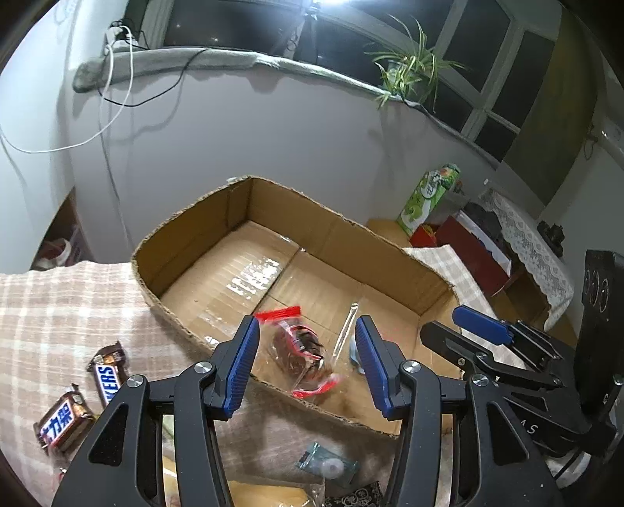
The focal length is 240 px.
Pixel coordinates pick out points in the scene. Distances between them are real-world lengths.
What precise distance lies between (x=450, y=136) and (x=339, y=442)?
2.900 ft

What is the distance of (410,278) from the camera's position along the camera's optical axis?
23.7cm

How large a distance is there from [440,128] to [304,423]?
32.86 inches

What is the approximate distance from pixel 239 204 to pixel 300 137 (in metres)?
0.377

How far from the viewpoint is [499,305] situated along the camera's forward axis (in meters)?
0.764

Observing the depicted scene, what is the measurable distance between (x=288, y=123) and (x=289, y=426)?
1.862 ft

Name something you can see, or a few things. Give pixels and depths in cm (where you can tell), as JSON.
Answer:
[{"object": "open cardboard box", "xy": [234, 211], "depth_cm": 24.6}, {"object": "clear red-edged snack packet", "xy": [300, 349]}, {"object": "green carton", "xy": [429, 195], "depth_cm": 74.5}]

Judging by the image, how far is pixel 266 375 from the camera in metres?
0.166

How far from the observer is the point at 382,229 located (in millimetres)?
840

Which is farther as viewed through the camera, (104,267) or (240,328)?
(104,267)

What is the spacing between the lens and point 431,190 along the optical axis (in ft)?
2.412

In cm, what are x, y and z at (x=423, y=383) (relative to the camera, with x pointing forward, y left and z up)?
(6.5, -3.8, -4.1)

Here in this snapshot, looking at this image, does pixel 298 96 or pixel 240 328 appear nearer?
pixel 240 328

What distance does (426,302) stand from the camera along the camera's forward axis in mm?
241

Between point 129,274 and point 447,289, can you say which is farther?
point 447,289

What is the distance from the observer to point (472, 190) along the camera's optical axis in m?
0.902

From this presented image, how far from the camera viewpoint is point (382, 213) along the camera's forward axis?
0.848 m

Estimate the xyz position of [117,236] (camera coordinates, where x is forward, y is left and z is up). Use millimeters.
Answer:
(546, 564, 67)
